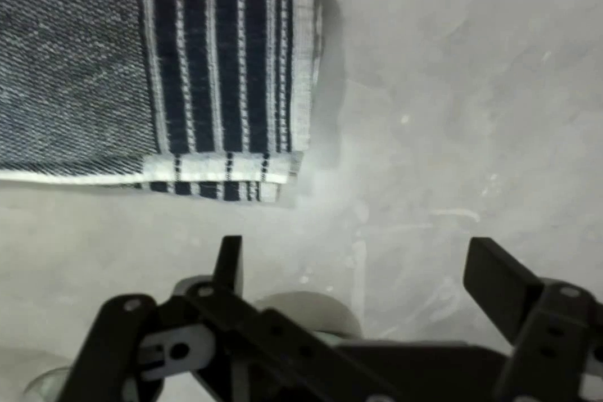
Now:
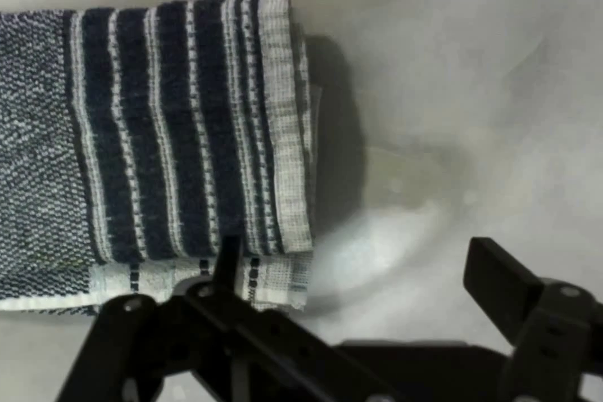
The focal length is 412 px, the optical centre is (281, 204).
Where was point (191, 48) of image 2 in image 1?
[240, 0]
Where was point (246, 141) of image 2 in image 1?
[274, 74]
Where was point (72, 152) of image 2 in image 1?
[142, 70]
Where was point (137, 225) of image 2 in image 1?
[189, 127]
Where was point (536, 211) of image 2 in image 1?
[442, 131]
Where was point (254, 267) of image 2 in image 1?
[265, 159]
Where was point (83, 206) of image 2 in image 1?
[148, 111]
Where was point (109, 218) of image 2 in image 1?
[168, 121]
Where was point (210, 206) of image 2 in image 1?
[243, 117]
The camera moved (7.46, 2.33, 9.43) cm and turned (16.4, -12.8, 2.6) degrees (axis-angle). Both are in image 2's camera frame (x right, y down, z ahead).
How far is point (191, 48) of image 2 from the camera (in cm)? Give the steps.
In image 1: (240, 0)
Lens distortion: small
With the camera's turn undone = (240, 0) rotated by (-16.4, 12.8, -2.6) degrees = (327, 132)
Shift in x = 327 - 191 = 136 px
Pixels from centre = 327 - 281 = 46 px
Depth = (focal length * move right - pixels from centre * move ahead) / shift = (412 * 7.46 - 46 * 9.43) / 136 = (3073.52 - 433.78) / 136 = 2639.74 / 136 = 19.4 cm
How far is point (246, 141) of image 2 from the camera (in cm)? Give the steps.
In image 1: (274, 74)
Lens distortion: small
With the camera's turn undone = (274, 74) rotated by (-16.4, 12.8, -2.6) degrees = (363, 193)
Shift in x = 363 - 246 = 117 px
Pixels from centre = 363 - 281 = 82 px
Depth = (focal length * move right - pixels from centre * move ahead) / shift = (412 * 7.46 - 82 * 9.43) / 117 = (3073.52 - 773.26) / 117 = 2300.26 / 117 = 19.7 cm
